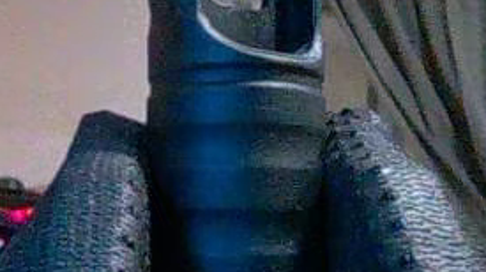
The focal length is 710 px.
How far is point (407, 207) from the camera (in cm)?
7.0
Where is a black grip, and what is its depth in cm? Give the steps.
Position in the image: (237, 105)
Edges: (150, 78), (320, 76)
Span in the image = sqrt((320 - 150)**2 + (78 - 76)**2) = 170 px
Physical span ~ 2.0 cm
Depth = focal length * physical span / span in the image = 710 * 2.0 / 170 = 8.4 cm
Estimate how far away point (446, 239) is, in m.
0.066
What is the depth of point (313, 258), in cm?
8.2
